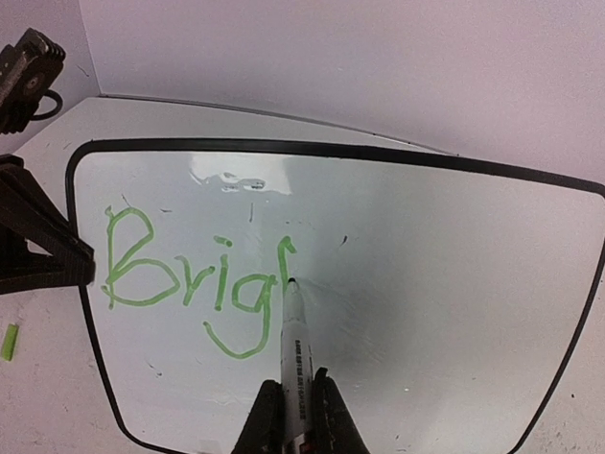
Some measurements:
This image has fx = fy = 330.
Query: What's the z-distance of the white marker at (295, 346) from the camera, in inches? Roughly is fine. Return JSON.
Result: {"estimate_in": 4}
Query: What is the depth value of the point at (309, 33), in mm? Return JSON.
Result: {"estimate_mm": 475}
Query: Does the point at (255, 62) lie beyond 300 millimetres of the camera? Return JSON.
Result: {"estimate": true}
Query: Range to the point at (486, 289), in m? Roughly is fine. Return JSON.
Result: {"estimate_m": 0.14}
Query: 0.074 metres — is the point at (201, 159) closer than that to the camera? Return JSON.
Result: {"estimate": false}
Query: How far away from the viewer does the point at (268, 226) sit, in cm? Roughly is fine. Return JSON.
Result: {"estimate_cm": 14}
